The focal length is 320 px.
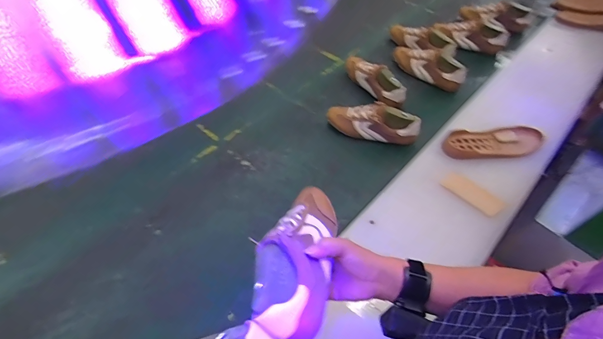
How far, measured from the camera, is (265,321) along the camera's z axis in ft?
1.18

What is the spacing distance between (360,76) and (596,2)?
3.235 feet

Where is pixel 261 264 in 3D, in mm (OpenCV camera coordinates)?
(-50, 117, 398)

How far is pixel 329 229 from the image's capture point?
464 millimetres

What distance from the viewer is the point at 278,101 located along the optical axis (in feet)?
3.41

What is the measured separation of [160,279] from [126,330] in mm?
103

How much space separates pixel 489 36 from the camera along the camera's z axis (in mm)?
1156

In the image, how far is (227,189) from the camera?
805 mm

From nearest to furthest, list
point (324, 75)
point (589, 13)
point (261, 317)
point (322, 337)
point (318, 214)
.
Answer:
1. point (261, 317)
2. point (318, 214)
3. point (322, 337)
4. point (324, 75)
5. point (589, 13)

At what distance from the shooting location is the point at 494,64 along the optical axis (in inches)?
46.75

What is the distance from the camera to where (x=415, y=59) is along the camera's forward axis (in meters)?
1.09

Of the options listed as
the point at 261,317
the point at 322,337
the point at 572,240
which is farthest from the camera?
the point at 572,240

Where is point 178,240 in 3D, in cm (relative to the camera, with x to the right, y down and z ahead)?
(-28.0, 16.1, 73.2)

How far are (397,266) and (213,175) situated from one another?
542 millimetres

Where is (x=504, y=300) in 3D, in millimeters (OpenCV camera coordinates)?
(174, 113, 277)

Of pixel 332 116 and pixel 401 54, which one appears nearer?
pixel 332 116

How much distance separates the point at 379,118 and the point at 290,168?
0.28 m

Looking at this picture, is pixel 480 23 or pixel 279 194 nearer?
pixel 279 194

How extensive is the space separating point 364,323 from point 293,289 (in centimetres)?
23.7

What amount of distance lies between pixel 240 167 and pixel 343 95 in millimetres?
422

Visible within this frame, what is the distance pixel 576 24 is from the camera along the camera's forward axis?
3.847 ft

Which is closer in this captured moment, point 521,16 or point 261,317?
point 261,317

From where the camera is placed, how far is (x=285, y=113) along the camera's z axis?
100.1cm
